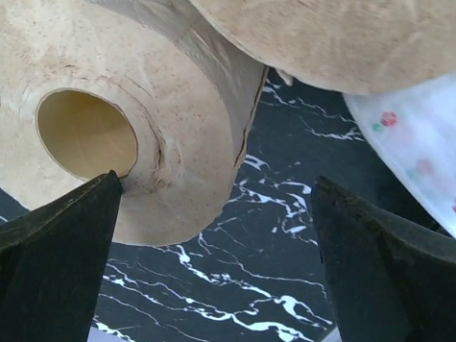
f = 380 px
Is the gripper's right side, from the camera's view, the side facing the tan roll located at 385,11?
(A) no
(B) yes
B

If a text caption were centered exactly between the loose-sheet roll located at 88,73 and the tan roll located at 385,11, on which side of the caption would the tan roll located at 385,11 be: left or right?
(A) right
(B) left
A

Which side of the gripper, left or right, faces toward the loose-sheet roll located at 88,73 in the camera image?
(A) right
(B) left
B

